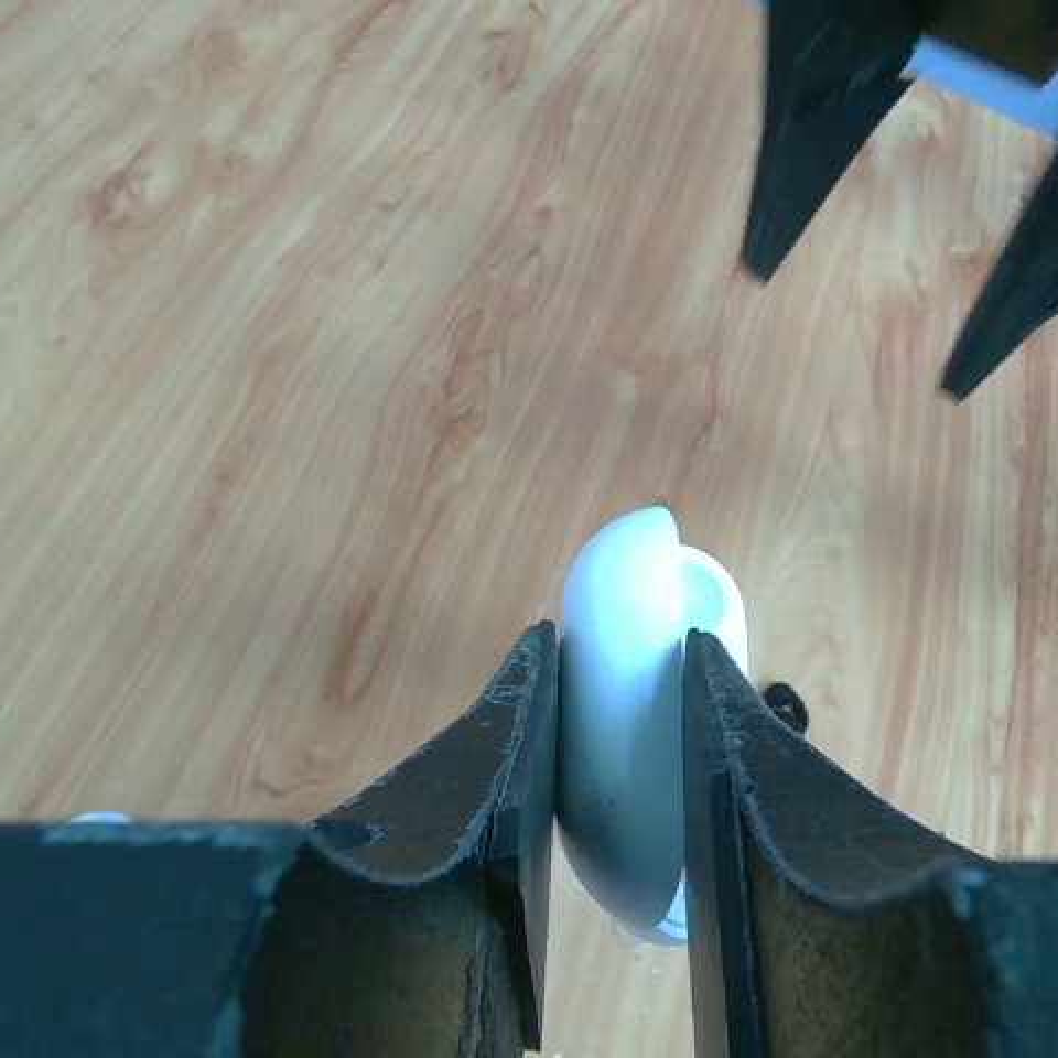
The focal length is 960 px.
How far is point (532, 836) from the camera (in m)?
0.104
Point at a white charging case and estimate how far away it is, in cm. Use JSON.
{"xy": [631, 662], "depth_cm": 13.8}
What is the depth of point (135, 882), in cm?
3.3
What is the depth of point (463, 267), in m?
0.488
